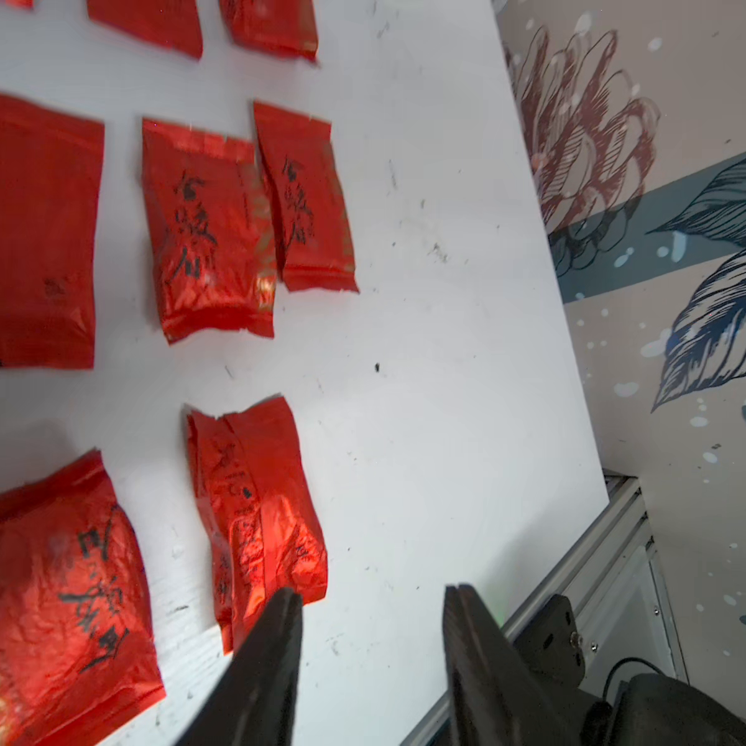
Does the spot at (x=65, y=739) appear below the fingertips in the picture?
Yes

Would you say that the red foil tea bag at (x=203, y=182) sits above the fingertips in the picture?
Yes

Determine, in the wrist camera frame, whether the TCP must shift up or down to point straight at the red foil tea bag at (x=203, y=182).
Up

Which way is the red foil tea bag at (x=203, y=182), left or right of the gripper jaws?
Left

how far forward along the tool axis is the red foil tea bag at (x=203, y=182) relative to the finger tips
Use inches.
6.0 inches

